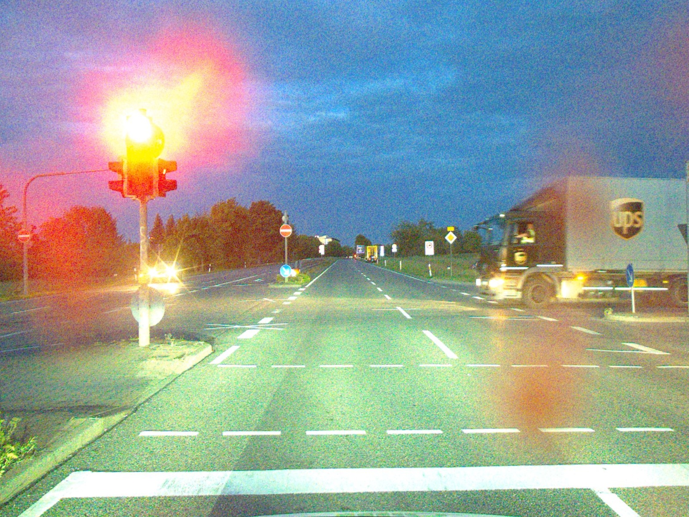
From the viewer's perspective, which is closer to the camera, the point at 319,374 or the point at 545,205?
the point at 319,374

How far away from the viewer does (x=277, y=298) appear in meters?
25.6

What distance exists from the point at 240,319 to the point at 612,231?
12274 mm

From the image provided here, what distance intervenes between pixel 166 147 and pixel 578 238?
15.0 m

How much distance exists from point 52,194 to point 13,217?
7662mm

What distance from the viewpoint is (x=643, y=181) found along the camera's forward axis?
72.1 ft

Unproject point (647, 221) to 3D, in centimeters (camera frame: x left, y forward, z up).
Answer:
(-965, 2196, 112)

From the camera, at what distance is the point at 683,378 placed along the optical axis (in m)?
9.03

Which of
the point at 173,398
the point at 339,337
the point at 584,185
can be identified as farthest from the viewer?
the point at 584,185

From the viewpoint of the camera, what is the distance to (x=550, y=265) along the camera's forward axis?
21.8 meters

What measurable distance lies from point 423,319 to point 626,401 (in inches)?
391

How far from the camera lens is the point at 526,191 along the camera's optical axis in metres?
22.0

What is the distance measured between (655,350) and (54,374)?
31.0 feet

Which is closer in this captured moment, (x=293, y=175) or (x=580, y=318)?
(x=580, y=318)

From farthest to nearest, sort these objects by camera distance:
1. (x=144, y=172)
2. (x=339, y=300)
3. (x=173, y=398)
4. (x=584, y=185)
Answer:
(x=339, y=300) → (x=584, y=185) → (x=144, y=172) → (x=173, y=398)

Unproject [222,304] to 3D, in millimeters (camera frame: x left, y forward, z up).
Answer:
(3964, 22754, -1445)

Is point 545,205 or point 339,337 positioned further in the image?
point 545,205

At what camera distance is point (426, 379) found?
8.80 meters

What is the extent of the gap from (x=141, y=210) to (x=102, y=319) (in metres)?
8.80

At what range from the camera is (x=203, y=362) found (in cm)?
1001

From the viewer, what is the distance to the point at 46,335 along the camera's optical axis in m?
14.4

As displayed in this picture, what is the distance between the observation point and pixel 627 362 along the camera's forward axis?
404 inches

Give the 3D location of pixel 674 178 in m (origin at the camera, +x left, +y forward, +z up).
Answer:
(-10.52, 22.00, 2.43)
